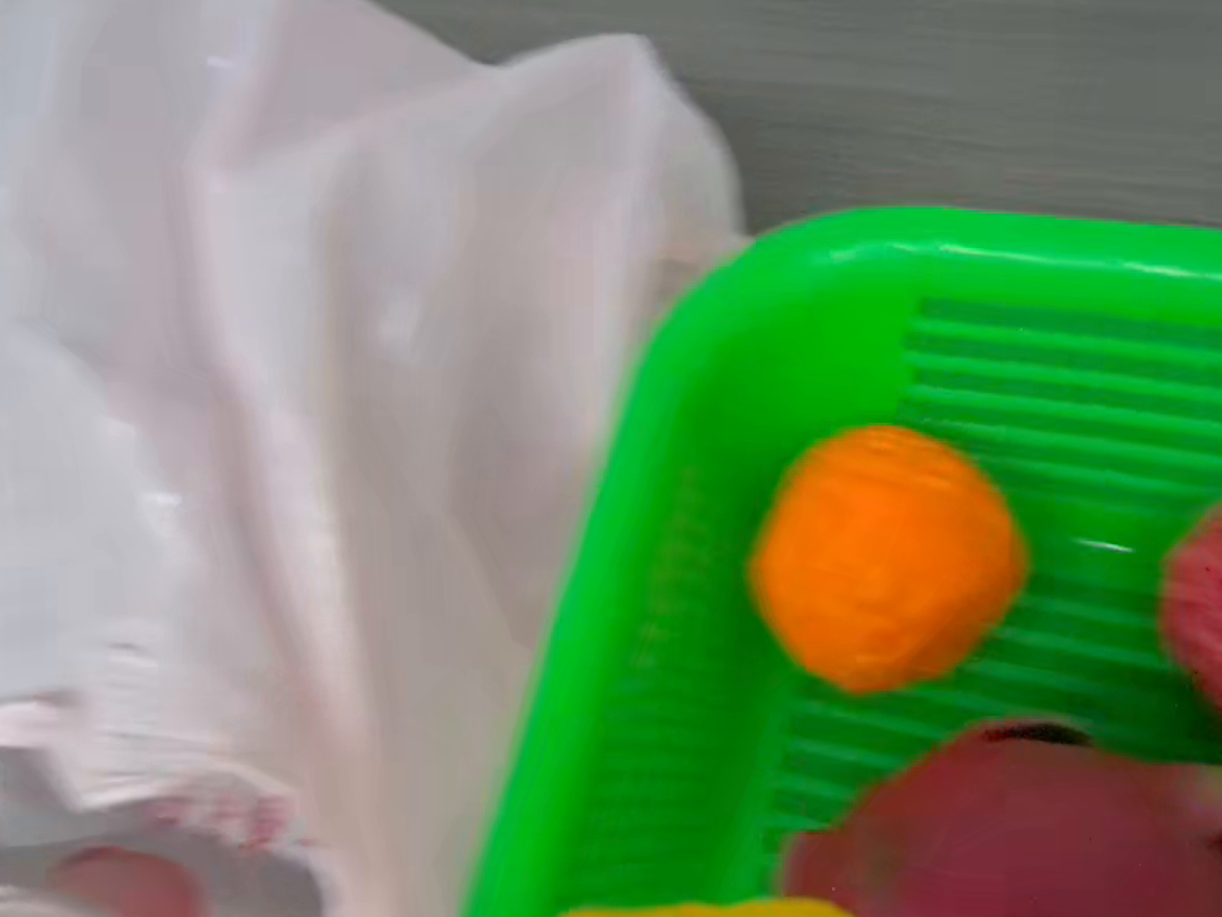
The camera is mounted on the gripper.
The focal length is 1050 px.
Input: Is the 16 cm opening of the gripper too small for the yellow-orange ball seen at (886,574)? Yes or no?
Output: no
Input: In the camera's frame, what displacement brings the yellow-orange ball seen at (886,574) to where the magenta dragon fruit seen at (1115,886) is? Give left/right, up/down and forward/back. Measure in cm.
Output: right by 3.9 cm, down by 6.3 cm, back by 5.8 cm
